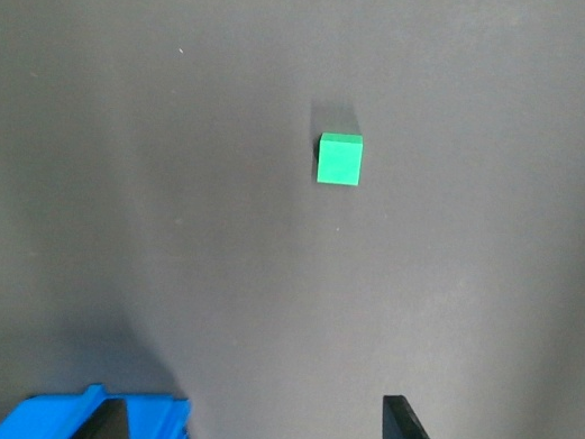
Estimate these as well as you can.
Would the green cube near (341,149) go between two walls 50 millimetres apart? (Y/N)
Y

